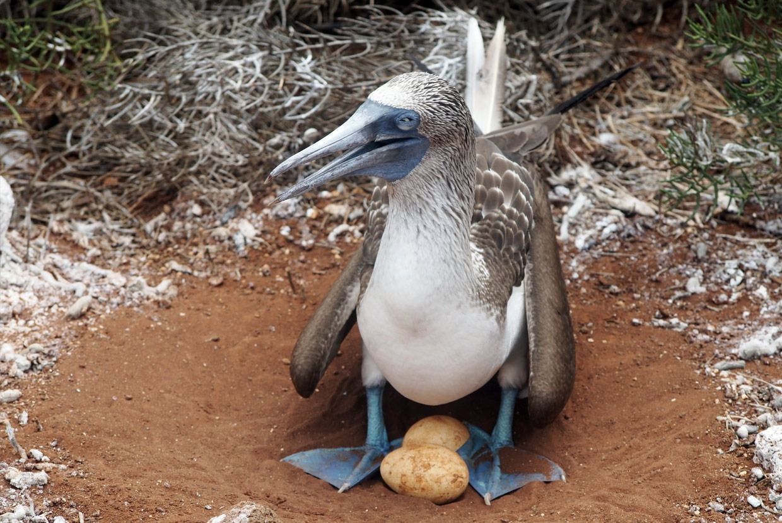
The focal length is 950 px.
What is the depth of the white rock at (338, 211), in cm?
583.2
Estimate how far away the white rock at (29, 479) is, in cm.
366.2
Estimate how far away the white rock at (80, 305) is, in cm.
491.8
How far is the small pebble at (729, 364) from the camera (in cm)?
451.6
